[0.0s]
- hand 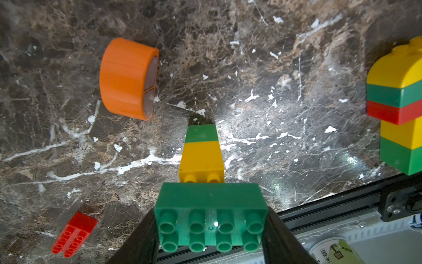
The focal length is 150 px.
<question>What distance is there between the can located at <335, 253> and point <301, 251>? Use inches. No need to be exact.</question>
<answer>About 12 in.</answer>
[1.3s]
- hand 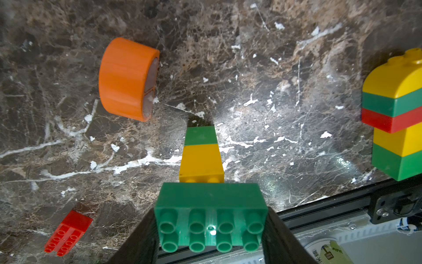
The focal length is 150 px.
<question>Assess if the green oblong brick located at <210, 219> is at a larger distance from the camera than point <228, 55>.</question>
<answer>No.</answer>
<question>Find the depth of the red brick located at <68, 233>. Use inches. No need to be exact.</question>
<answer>About 8 in.</answer>
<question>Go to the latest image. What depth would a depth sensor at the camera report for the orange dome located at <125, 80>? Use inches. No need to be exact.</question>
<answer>About 4 in.</answer>
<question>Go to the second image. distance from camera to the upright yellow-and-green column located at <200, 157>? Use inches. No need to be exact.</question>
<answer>About 5 in.</answer>
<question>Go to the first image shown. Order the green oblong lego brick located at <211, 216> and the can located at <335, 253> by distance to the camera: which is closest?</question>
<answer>The green oblong lego brick.</answer>
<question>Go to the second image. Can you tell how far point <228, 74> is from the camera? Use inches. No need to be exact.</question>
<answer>About 6 in.</answer>
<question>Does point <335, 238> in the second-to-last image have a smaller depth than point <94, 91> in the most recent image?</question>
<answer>No.</answer>
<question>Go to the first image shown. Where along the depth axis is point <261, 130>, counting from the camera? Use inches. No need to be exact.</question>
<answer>About 7 in.</answer>
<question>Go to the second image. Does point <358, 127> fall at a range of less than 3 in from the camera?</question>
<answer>No.</answer>
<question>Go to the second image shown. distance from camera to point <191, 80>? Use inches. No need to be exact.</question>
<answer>About 6 in.</answer>
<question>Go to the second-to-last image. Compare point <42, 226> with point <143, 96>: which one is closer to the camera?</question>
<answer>Point <143, 96>.</answer>
